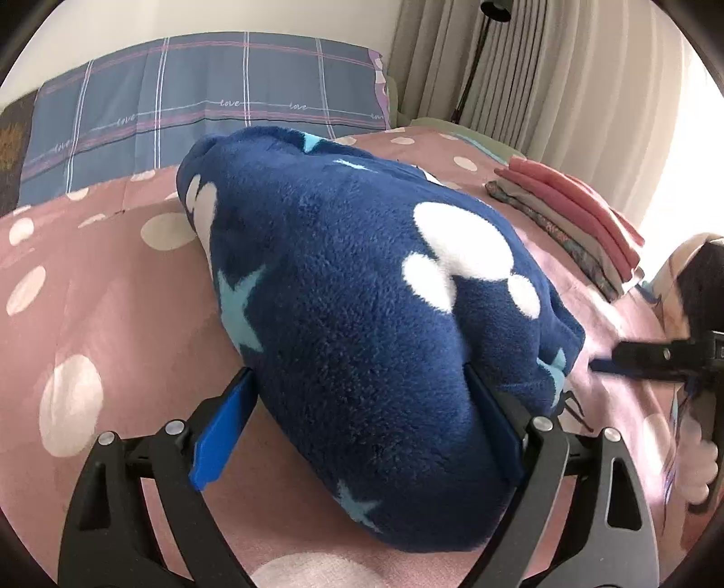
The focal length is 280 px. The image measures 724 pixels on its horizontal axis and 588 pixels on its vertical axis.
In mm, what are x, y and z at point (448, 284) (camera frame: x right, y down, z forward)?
(35, -4, 105)

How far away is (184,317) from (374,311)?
13.6cm

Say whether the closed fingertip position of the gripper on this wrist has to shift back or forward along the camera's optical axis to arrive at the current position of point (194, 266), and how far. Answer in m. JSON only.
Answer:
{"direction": "forward", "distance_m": 0.064}

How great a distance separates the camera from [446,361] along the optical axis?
9.1 cm

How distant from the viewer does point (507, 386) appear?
0.312 feet

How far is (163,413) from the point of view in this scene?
0.357ft

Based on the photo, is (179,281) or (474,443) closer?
(474,443)

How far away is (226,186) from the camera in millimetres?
148

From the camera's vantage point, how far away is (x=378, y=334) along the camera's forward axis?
0.092 meters

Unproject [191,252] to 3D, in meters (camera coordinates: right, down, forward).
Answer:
(-0.144, -0.036, 0.206)

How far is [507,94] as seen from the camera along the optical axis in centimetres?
79.8

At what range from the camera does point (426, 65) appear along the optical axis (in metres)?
1.027

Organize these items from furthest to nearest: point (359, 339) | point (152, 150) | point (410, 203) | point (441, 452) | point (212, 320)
1. point (152, 150)
2. point (212, 320)
3. point (410, 203)
4. point (359, 339)
5. point (441, 452)

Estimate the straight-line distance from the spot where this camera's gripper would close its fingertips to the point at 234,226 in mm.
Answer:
98

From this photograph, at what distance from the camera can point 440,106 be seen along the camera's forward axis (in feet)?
3.585

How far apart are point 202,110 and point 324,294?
909mm

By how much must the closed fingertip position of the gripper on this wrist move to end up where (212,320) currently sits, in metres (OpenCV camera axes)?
(-0.095, -0.018, 0.031)

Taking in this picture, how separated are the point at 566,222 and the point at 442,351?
37.7cm

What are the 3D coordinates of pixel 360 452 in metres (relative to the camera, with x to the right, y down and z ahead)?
(0.001, 0.049, 0.076)

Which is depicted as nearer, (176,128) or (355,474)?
(355,474)

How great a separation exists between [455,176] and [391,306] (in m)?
0.604

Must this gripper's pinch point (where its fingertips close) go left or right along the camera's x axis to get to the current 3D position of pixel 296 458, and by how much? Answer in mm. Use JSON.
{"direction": "left", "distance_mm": 30}

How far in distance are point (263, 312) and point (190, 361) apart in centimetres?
7.1

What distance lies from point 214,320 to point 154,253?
10.7 centimetres

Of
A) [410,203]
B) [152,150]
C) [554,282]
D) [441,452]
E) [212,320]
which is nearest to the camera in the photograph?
[441,452]

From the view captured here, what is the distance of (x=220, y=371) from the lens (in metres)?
0.138

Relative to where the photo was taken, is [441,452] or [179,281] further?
[179,281]
